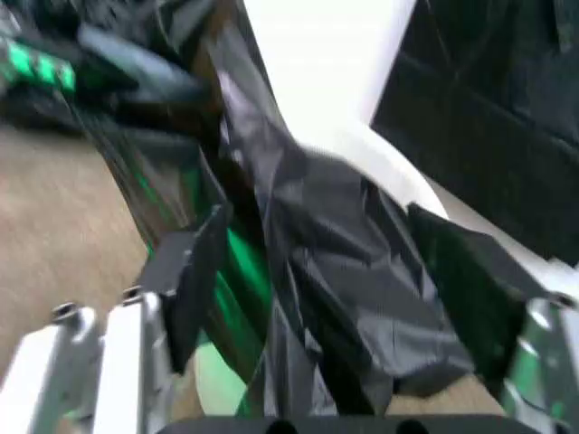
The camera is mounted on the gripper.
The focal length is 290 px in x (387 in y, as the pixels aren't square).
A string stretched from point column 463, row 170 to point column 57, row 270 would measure 62.7cm.
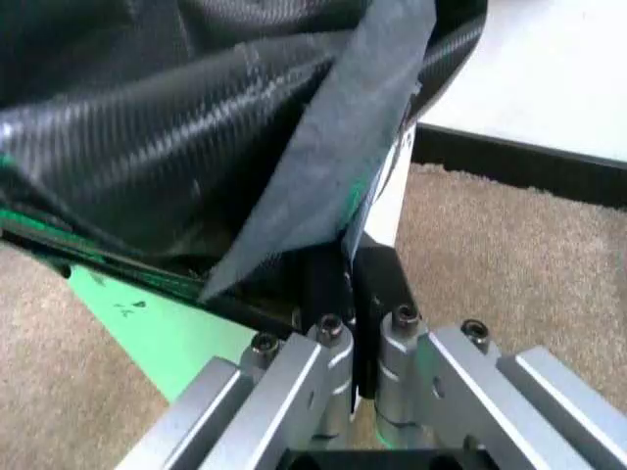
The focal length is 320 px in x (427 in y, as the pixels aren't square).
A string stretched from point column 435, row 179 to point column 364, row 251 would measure 41.1cm.
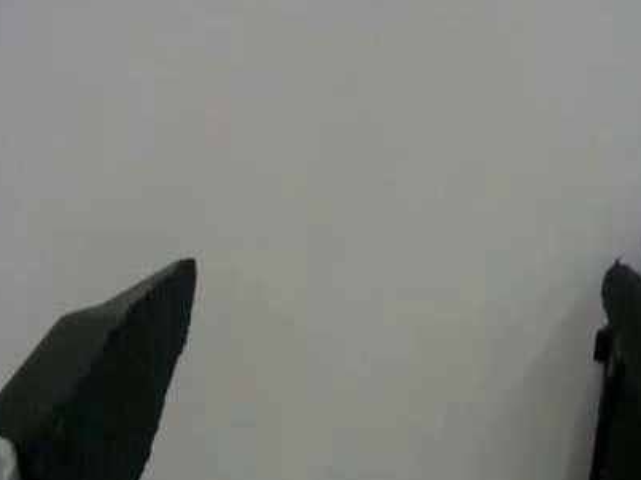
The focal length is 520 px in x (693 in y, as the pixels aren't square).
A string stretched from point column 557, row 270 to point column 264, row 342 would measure 24.4cm.
